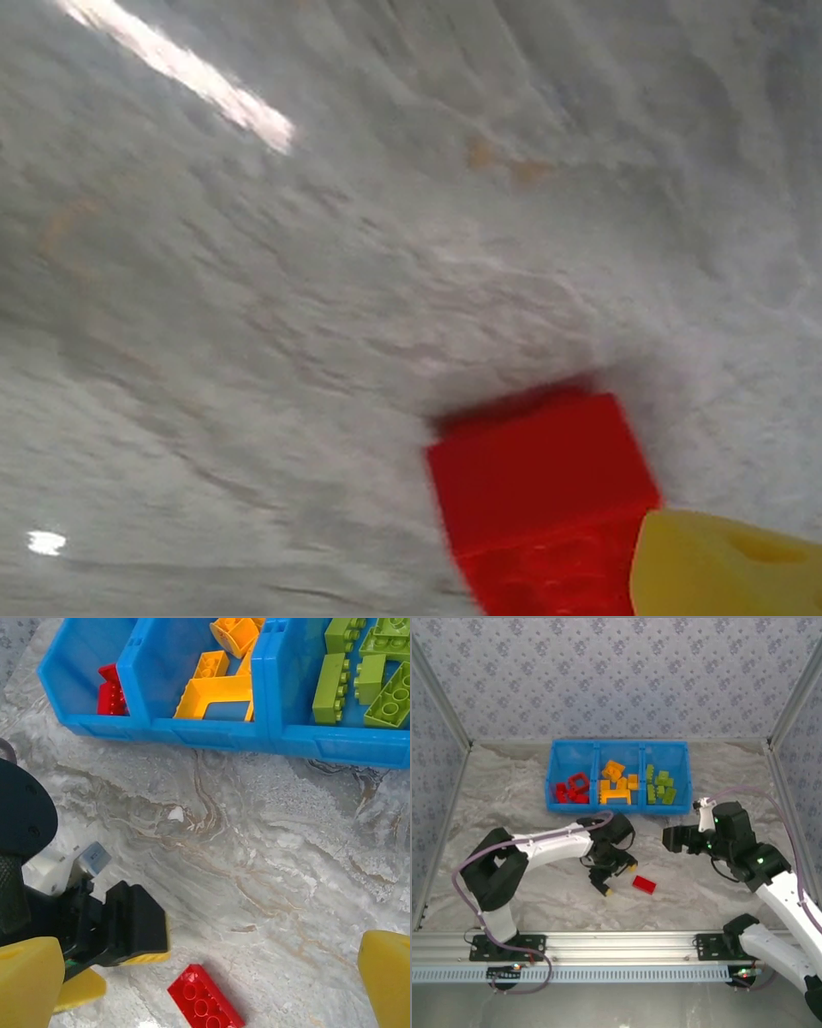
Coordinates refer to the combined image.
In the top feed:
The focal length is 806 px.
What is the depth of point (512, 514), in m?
0.118
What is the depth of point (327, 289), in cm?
10.7
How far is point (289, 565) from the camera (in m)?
0.168
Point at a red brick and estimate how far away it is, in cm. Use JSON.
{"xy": [546, 518], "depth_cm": 11.6}
